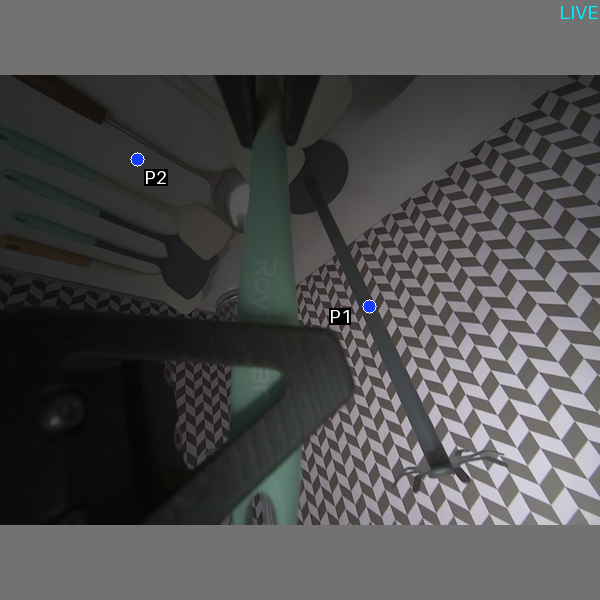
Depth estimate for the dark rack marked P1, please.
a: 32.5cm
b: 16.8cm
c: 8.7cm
a: 32.5cm

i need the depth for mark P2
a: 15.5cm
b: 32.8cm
b: 32.8cm

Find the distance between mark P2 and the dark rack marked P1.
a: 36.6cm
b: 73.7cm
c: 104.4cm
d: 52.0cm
a: 36.6cm

